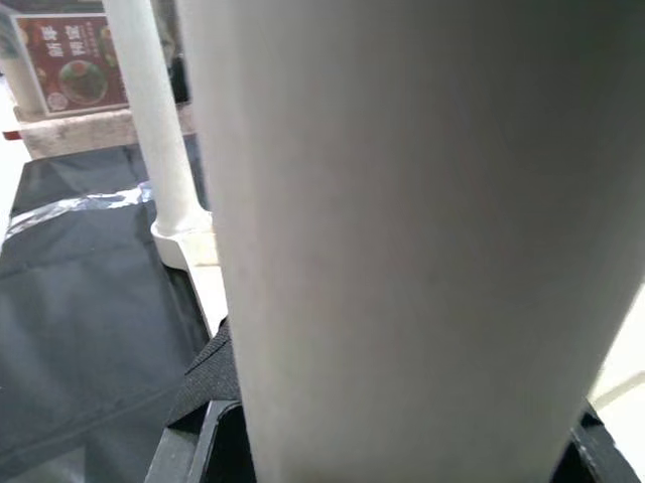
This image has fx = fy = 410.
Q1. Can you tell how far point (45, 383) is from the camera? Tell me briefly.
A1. The estimated depth of point (45, 383) from the camera is 9.7in.

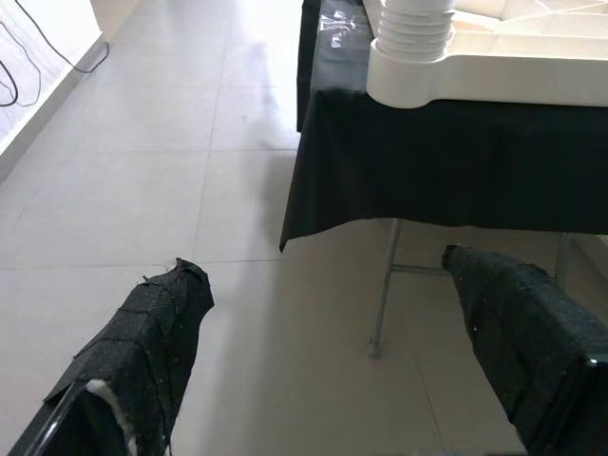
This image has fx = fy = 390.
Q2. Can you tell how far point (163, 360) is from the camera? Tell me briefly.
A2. The estimated depth of point (163, 360) from the camera is 2.9in.

